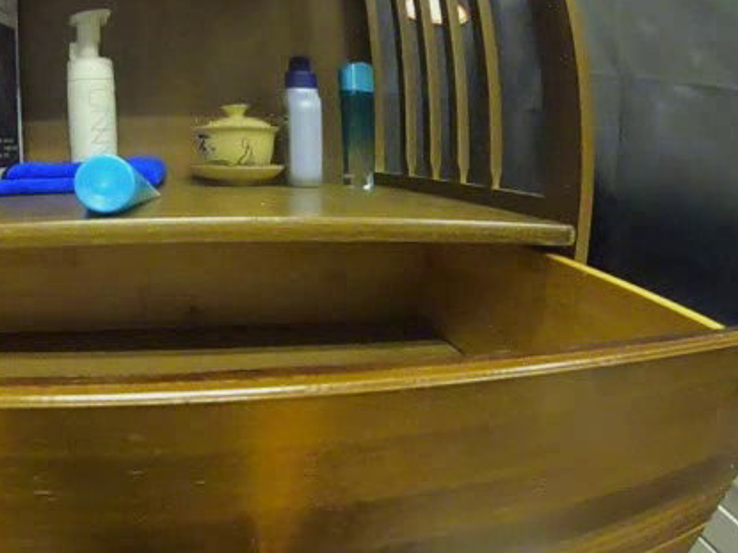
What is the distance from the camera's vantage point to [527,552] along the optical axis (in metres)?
0.176

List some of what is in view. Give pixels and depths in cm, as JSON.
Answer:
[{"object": "blue cloth", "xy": [38, 178], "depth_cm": 40.8}, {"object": "blue cylinder", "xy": [116, 184], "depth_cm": 26.0}, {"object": "small lidded cup", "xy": [237, 141], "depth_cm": 49.2}, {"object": "white pump bottle", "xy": [93, 91], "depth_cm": 45.4}]

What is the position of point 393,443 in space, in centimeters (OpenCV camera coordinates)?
(0.8, 4.6, 14.0)

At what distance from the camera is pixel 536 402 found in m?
0.156

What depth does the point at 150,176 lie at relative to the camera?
45.3 centimetres

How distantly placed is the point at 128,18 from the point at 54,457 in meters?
0.597

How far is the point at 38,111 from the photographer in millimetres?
522

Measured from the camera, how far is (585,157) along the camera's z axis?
0.352 meters

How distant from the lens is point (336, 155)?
62.5 cm

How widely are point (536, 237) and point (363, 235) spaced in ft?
0.399

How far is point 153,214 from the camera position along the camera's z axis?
11.14 inches

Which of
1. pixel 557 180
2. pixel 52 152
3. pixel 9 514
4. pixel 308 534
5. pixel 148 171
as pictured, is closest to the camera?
pixel 9 514

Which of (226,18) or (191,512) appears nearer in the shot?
(191,512)

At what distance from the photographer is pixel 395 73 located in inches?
24.25

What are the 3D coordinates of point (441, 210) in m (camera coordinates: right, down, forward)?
(0.052, -0.050, 0.392)

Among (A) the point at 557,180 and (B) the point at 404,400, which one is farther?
(A) the point at 557,180

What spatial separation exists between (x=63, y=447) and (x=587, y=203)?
0.345 meters

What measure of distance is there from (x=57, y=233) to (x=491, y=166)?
12.99 inches
